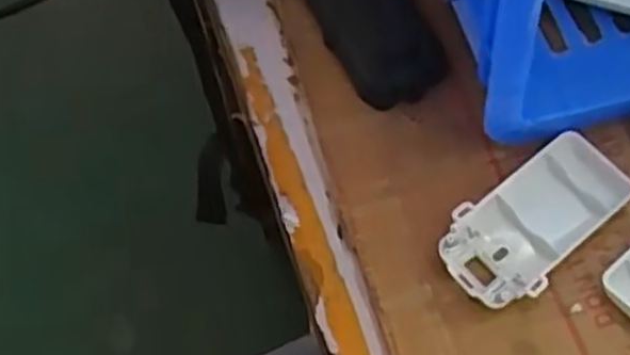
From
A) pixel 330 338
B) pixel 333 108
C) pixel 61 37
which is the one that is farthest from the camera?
pixel 61 37

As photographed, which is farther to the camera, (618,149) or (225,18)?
(225,18)

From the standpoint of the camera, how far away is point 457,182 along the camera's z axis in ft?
1.340

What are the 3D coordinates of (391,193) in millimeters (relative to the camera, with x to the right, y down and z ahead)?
(39, 8, 413)

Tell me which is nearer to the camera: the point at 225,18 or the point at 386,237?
the point at 386,237

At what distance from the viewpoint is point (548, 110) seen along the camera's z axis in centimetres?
39.9

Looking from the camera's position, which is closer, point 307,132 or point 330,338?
point 330,338

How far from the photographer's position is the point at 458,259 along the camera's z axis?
388 mm

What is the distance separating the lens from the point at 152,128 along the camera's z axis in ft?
3.954

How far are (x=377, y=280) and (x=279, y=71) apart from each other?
0.138 m

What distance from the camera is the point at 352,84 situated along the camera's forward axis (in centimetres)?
44.8

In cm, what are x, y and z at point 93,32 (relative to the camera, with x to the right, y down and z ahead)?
(-30.5, -20.3, 116.2)

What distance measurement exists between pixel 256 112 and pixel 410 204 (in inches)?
4.15

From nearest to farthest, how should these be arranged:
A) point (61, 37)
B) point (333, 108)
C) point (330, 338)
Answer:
point (330, 338)
point (333, 108)
point (61, 37)

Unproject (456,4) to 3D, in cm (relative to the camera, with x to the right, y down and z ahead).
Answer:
(7.7, -9.4, 43.9)

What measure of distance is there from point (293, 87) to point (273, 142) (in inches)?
1.31

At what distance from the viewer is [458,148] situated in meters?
0.418

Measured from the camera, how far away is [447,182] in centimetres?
41.0

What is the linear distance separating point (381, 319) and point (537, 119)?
0.401 ft

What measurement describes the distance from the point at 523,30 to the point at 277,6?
0.189 meters

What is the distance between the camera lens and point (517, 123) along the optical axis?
386mm

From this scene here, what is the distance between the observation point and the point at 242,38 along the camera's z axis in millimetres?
480

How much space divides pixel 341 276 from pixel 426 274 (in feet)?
0.140
